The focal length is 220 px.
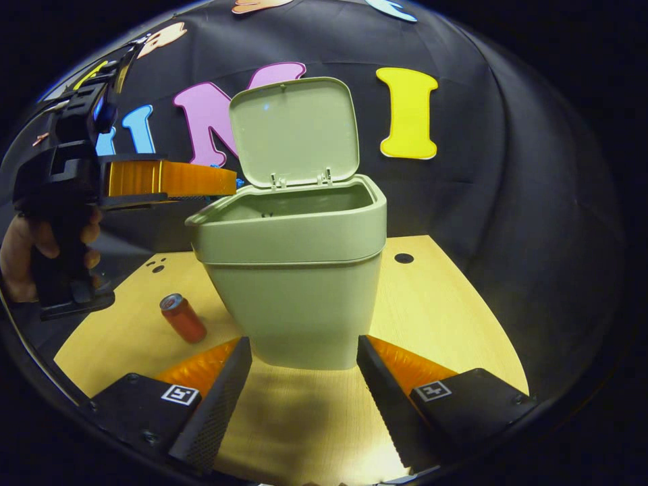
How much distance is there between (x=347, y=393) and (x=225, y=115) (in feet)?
2.230

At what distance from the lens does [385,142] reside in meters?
0.470

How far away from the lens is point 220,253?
0.180 metres

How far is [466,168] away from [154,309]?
1008 mm

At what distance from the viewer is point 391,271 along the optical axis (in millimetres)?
511

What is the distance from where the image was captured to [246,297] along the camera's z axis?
20.8 cm

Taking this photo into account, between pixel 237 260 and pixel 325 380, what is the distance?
247mm

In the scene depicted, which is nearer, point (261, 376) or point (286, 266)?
point (286, 266)

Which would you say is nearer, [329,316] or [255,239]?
[255,239]

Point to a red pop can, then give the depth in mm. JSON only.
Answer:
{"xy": [182, 317], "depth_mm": 310}

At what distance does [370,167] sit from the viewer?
1.696 feet

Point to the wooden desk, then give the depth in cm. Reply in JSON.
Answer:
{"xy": [442, 317], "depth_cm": 35.0}

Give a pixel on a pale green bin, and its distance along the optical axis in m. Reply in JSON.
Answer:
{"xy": [293, 283], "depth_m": 0.193}

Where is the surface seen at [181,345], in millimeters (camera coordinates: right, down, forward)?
(-294, 244, 334)

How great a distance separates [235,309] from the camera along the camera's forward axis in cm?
22.2

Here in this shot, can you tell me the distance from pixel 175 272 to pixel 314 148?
2.150ft

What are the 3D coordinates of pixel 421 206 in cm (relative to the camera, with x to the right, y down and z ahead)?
(29.1, -12.2, 59.1)

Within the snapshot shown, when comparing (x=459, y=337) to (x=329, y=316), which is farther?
(x=459, y=337)

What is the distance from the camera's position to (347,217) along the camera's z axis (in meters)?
0.159

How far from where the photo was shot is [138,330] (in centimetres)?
36.5
